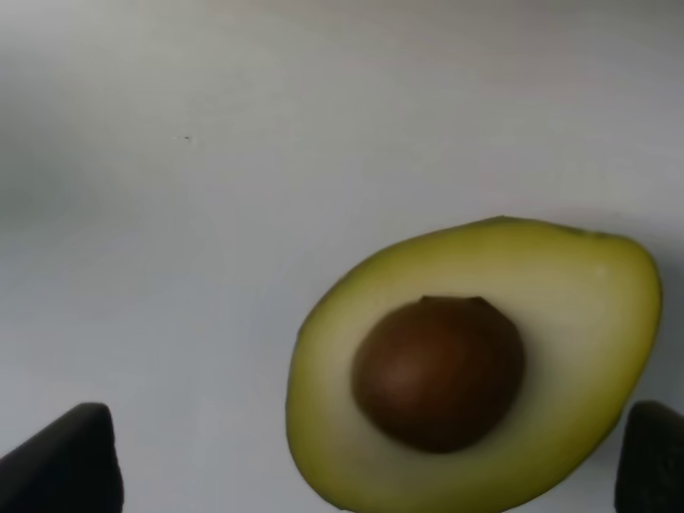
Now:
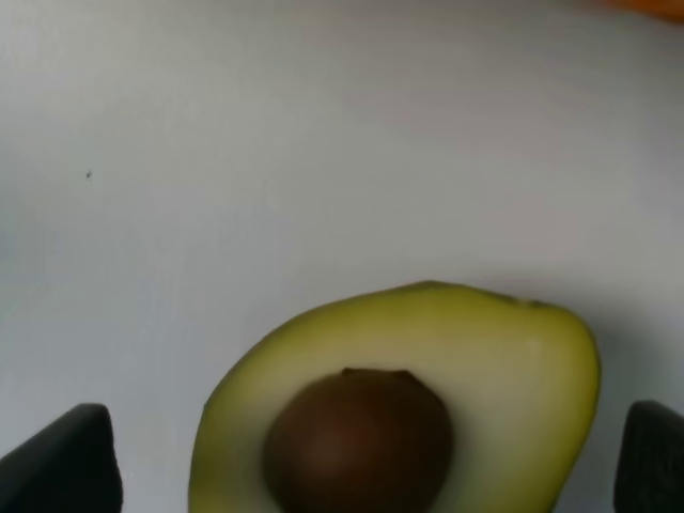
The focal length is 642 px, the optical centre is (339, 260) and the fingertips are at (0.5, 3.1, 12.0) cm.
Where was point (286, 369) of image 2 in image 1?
[370, 298]
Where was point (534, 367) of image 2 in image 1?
[600, 291]
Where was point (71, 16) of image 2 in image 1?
out of view
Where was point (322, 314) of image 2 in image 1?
[401, 248]
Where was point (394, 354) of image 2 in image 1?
[468, 283]
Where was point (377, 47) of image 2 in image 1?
out of view
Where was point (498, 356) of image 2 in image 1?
[566, 282]
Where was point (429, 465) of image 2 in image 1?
[502, 378]
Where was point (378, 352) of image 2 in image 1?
[454, 281]
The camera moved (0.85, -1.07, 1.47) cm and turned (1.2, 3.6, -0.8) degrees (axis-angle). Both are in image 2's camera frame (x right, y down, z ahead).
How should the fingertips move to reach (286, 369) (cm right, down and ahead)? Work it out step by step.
Match in image 1: (370, 298)
Lens distortion: small
With the camera's turn undone = (370, 298) rotated by (-1.2, -3.6, 0.8) degrees = (329, 312)
Parallax in y = 312 - 369 = -57 px
Pixels from centre = 312 - 260 = 52 px
Depth = (focal length * move down - pixels from centre * move ahead) / parallax = (642 * (-1.07) - 52 * 1.47) / (-57) = (-686.94 - 76.44) / (-57) = -763.38 / (-57) = 13.4 cm
Right of the camera = (x - centre x) * depth / focal length = (286 - 339) * 13.4 / 642 = -1.1 cm
Down from the camera = (y - centre y) * depth / focal length = (369 - 260) * 13.4 / 642 = 2.3 cm
Offset = (right, down, depth) - fingertips = (-1.1, 2.3, 13.4) - (0.5, 3.1, 12.0) = (-1.6, -0.8, 1.4) cm
Between the fingers? no
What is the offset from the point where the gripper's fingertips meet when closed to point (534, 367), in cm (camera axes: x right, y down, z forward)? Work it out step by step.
Match in image 1: (600, 291)
Lens distortion: small
With the camera's turn undone = (600, 291) rotated by (-1.2, -3.6, 0.8) degrees = (554, 307)
Parallax in y = 307 - 367 = -60 px
Pixels from centre = 307 - 260 = 47 px
Depth = (focal length * move down - pixels from centre * move ahead) / parallax = (642 * (-1.07) - 47 * 1.47) / (-60) = (-686.94 - 69.09) / (-60) = -756.03 / (-60) = 12.6 cm
Right of the camera = (x - centre x) * depth / focal length = (534 - 339) * 12.6 / 642 = 3.8 cm
Down from the camera = (y - centre y) * depth / focal length = (367 - 260) * 12.6 / 642 = 2.1 cm
Offset = (right, down, depth) - fingertips = (3.8, 2.1, 12.6) - (0.5, 3.1, 12.0) = (3.3, -1.0, 0.6) cm
Between the fingers? maybe
